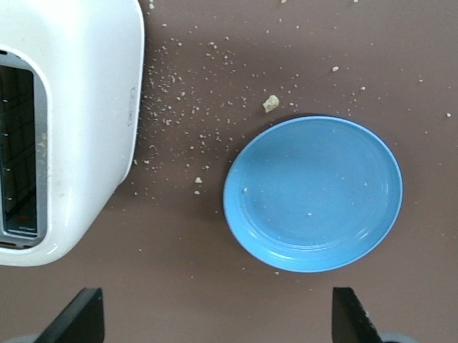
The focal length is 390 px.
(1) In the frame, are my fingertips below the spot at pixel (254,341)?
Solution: no
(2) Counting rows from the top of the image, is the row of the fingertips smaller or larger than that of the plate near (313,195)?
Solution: larger
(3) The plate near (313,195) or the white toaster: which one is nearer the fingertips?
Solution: white toaster
